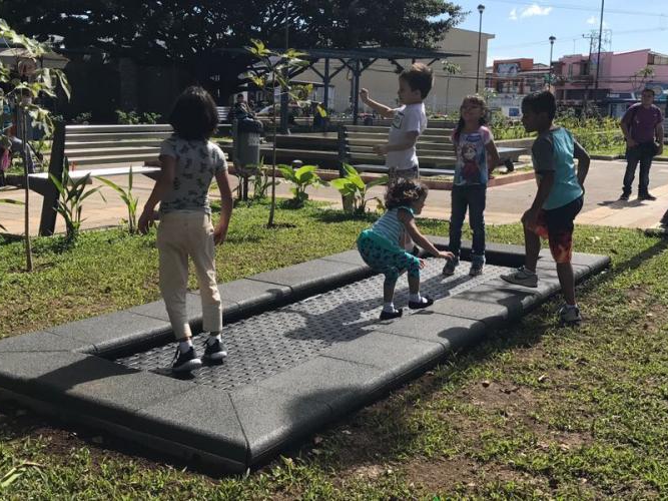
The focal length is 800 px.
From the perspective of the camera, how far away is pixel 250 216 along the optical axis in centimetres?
966

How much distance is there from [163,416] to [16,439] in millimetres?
662

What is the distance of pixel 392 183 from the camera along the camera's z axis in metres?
6.30

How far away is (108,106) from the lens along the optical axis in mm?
33460

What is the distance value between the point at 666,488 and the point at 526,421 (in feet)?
2.50

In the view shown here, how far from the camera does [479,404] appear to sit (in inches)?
154

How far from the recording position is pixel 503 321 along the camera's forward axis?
5.23m

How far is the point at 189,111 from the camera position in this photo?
4.01m

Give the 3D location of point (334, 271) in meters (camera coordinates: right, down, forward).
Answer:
(0.00, 0.17, 6.46)

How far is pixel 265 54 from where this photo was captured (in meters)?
9.08

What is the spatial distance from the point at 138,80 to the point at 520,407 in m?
33.8

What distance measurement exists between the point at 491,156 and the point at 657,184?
10.6 m

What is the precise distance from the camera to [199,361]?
428 centimetres

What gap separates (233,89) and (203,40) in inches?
152

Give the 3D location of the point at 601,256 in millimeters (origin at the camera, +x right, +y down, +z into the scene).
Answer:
(2393, 49, 7210)

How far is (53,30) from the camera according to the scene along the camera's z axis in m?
31.2

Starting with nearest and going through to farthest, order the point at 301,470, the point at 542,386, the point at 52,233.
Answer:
the point at 301,470 → the point at 542,386 → the point at 52,233

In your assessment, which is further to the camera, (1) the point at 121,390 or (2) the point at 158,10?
(2) the point at 158,10

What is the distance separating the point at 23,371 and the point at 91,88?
1248 inches

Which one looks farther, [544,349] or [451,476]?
[544,349]

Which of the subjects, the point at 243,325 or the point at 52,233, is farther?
the point at 52,233

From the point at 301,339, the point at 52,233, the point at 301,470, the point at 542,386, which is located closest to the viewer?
the point at 301,470

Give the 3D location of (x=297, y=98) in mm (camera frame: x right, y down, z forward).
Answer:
(-417, -1754, 9194)
